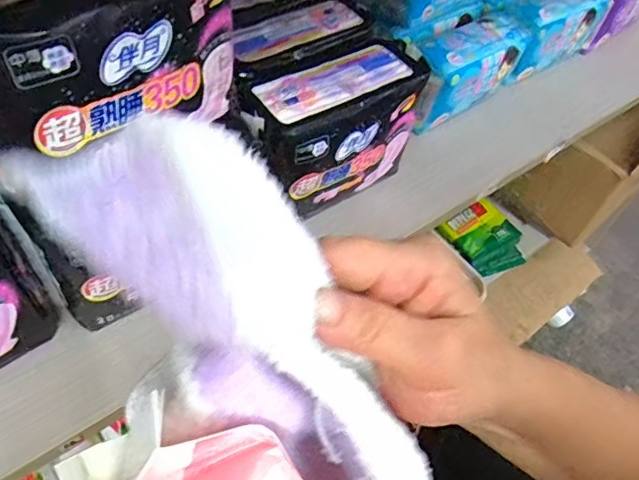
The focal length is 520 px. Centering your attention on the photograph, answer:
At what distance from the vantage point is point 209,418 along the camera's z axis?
195 millimetres

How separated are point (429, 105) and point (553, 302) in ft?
1.93

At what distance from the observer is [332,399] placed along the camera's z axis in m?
0.20

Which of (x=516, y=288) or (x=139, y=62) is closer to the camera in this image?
(x=139, y=62)

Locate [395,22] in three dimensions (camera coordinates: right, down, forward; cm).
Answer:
(8.2, -23.3, 55.6)

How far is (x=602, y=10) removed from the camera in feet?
2.26

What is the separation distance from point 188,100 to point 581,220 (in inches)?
30.95

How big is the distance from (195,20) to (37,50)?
0.291 ft

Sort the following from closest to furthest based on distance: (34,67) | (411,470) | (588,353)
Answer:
(411,470)
(34,67)
(588,353)

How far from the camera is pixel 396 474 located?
8.37 inches

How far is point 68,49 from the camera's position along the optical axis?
0.25 metres

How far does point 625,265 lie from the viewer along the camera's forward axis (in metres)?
1.44

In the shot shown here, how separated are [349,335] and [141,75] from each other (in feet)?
0.66

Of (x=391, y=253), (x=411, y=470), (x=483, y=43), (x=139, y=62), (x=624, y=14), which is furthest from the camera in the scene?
(x=624, y=14)

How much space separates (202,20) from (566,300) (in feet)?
2.98

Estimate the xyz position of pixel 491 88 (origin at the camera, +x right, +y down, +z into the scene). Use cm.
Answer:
(19.9, -17.5, 59.9)

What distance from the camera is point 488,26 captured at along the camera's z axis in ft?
1.96

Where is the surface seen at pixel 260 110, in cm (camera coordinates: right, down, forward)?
(-4.6, -10.1, 40.3)

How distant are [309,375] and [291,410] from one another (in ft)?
0.09

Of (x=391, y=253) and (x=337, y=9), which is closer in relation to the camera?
(x=391, y=253)

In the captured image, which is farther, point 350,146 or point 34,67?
point 350,146

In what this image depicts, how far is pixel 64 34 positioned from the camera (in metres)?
0.25

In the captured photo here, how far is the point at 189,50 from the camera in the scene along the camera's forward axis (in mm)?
307
